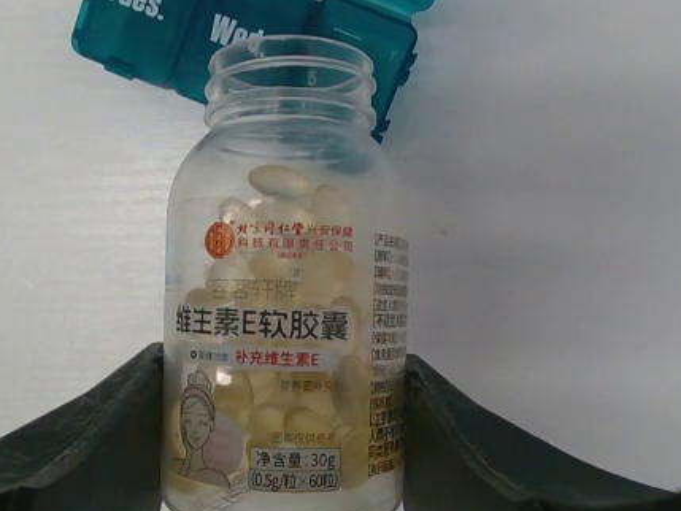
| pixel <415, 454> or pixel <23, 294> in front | pixel <415, 454> |
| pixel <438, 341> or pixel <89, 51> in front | pixel <89, 51> |
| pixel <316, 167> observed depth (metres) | 0.113 |
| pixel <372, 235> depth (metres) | 0.115 |
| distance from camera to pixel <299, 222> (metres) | 0.108 |
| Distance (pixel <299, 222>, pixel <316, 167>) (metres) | 0.012 |
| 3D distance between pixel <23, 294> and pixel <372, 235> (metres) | 0.135 |
